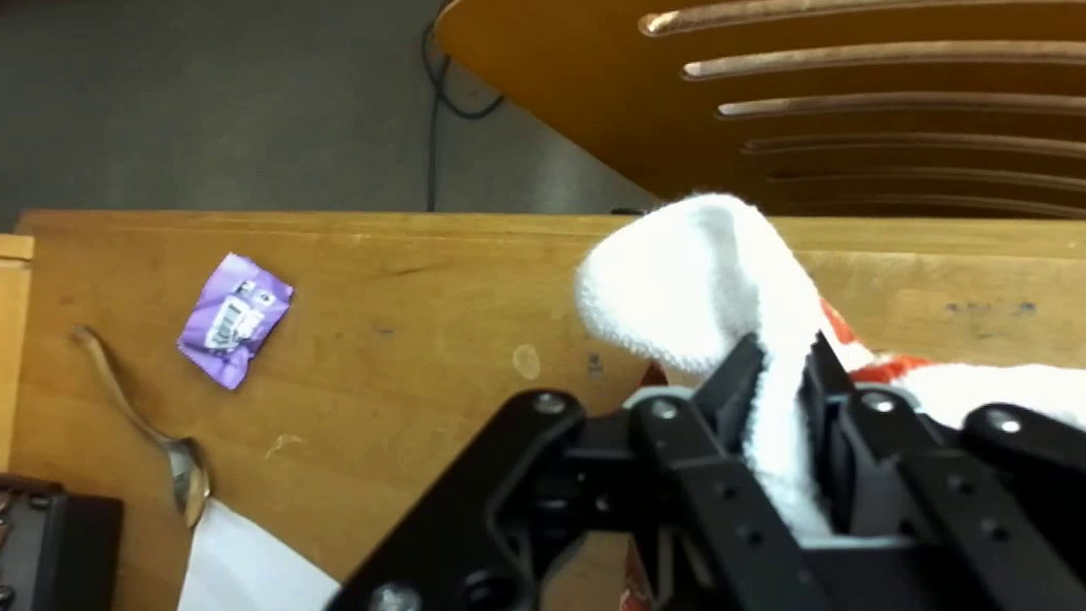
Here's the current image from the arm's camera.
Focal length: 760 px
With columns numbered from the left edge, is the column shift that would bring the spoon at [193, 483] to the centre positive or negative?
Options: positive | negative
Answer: positive
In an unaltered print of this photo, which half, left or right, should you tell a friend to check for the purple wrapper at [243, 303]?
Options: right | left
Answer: left
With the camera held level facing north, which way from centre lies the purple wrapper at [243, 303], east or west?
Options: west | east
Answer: west
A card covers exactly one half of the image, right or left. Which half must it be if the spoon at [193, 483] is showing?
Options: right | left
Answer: right
